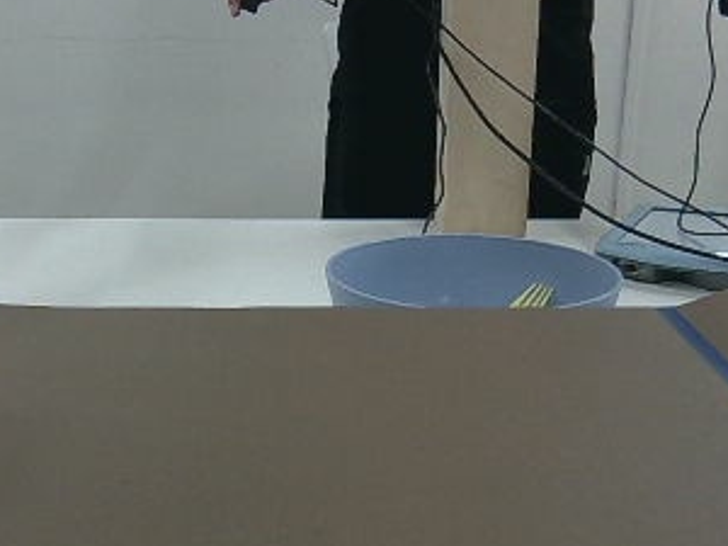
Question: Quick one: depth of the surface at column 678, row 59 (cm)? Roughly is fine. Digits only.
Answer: 248

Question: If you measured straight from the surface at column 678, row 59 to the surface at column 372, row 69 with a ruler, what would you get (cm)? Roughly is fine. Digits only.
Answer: 116

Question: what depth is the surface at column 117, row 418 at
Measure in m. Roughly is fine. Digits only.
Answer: 0.49

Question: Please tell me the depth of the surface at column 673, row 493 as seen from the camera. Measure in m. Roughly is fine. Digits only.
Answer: 0.43

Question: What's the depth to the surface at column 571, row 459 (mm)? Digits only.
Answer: 454

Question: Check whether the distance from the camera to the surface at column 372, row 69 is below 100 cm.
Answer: No

